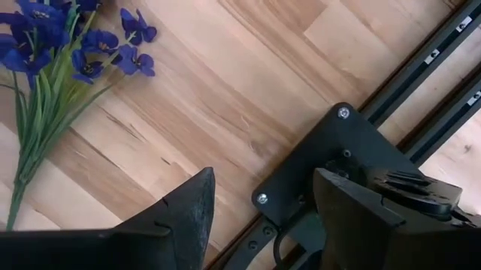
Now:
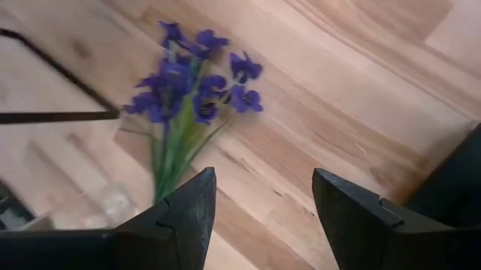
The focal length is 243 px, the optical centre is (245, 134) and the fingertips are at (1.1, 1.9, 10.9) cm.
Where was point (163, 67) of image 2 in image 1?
[26, 5]
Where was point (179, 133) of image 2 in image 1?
[56, 89]
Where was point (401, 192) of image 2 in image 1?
[274, 162]
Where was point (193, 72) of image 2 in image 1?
[72, 21]
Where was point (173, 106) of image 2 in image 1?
[41, 54]
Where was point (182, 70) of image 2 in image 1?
[51, 13]
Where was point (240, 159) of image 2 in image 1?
[128, 125]
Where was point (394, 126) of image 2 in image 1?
[274, 105]
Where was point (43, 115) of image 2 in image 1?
out of view
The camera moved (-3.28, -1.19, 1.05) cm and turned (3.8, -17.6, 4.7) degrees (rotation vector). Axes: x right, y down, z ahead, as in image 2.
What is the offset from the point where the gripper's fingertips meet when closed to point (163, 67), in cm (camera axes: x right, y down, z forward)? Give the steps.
In image 1: (26, 5)
Lens distortion: small
With the camera's turn undone = (26, 5) rotated by (-3.8, 17.6, -4.7) degrees = (132, 58)
Shift in x = 132 - 163 = -31 px
Pixels from centre = 132 - 245 = -113 px
Depth = (focal length · move right - pixels from centre · move ahead) / shift = (243 · (-3.28) - (-113) · 1.05) / (-31) = (-797.04 - (-118.65)) / (-31) = -678.39 / (-31) = 21.9 cm
Right of the camera = (x - centre x) · depth / focal length = (163 - 245) · 21.9 / 243 = -7.4 cm
Down from the camera = (y - centre y) · depth / focal length = (67 - 134) · 21.9 / 243 = -6.0 cm
From the fingertips = (right, down, depth) - fingertips = (-7.4, -6.0, 21.9) - (1.1, 1.9, 10.9) = (-8.5, -7.9, 11.0) cm
If I closed now, would that point be between the fingertips? no
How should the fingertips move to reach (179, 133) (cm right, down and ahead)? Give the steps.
In image 1: (56, 89)
Lens distortion: small, but the parallax is too slight for a reliable depth
Depth ≈ 26.6 cm
Right of the camera = (x - centre x) · depth / focal length = (179 - 245) · 26.6 / 243 = -7.2 cm
Down from the camera = (y - centre y) · depth / focal length = (133 - 134) · 26.6 / 243 = -0.1 cm
From the fingertips = (right, down, depth) - fingertips = (-7.2, -0.1, 26.6) - (1.1, 1.9, 10.9) = (-8.3, -2.0, 15.7) cm
If I closed now, would that point be between the fingertips? no
